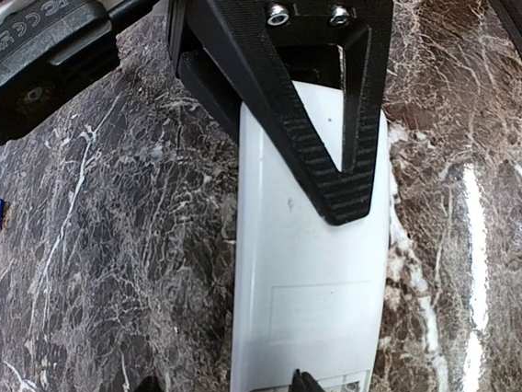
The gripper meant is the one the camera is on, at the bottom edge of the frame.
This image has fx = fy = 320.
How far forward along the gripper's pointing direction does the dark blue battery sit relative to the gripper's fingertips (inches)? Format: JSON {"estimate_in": 9.3}
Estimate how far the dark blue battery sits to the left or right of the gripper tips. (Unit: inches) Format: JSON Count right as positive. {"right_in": -10.7}
